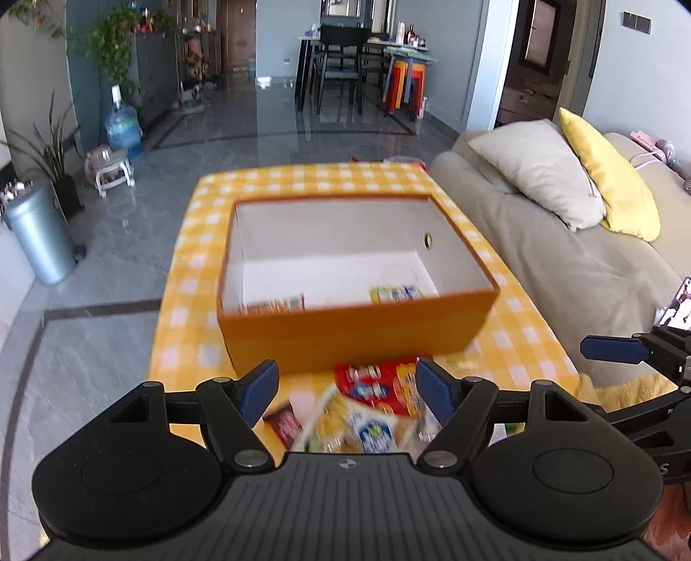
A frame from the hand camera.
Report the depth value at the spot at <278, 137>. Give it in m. 2.11 m
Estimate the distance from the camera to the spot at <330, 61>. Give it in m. 2.86 m
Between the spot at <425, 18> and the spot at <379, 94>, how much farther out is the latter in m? 0.88 m
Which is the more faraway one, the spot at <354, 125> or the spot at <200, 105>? The spot at <200, 105>
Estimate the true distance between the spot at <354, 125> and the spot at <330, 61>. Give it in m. 1.23 m
